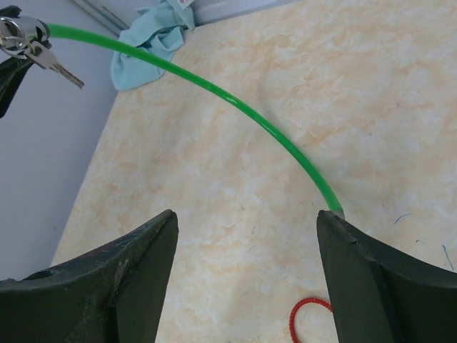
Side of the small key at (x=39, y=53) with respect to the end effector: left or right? left
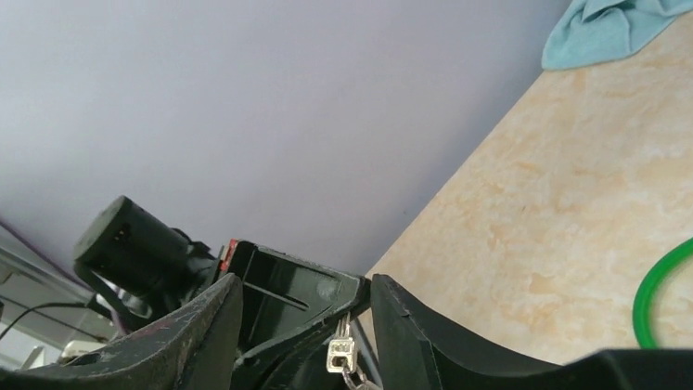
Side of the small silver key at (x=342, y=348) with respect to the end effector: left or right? right
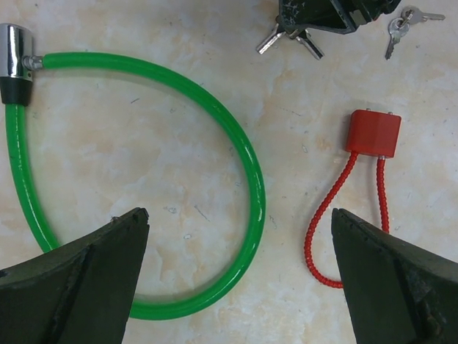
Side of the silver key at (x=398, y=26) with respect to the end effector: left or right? right
